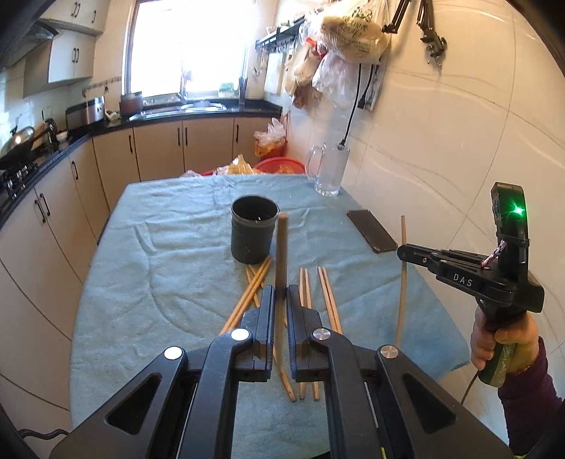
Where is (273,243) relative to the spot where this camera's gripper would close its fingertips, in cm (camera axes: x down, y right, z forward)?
(-1.9, -1.5, 32.1)

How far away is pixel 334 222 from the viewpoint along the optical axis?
21.51 inches

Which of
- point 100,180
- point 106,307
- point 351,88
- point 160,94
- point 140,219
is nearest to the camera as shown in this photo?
point 106,307

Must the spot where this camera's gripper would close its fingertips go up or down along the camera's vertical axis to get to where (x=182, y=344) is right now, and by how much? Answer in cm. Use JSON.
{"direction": "down", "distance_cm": 11.9}

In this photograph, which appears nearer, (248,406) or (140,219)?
(248,406)

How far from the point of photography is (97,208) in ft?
3.901

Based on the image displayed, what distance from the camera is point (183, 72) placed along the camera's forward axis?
124.1 centimetres

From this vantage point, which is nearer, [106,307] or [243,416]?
[243,416]

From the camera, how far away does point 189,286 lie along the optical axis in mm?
334

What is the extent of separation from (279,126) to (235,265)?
114.6 centimetres

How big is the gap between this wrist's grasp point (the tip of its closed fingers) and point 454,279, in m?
0.149

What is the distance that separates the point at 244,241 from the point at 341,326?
0.212m

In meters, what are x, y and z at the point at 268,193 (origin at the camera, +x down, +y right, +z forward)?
(-0.118, -0.034, 0.606)

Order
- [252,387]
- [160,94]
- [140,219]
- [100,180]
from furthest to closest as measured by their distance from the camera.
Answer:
1. [160,94]
2. [100,180]
3. [140,219]
4. [252,387]

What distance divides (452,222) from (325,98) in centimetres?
81.2

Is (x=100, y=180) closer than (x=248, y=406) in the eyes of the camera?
No

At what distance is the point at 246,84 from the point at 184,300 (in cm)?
193.1

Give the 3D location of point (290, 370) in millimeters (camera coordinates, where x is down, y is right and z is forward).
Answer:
(182, 13, 252)

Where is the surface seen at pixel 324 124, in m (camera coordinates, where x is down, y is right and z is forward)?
(-0.540, 0.213, 0.944)

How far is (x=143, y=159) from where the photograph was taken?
128.5cm

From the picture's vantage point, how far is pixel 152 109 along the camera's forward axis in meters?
1.390

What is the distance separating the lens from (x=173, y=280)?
0.336 meters

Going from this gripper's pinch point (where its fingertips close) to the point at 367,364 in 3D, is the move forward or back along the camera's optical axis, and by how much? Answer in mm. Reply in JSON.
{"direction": "back", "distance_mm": 66}

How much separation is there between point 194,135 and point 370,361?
5.240ft

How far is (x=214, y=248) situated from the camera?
414 mm

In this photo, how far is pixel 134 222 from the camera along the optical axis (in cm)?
42.7

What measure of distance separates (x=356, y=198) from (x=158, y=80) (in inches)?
79.03
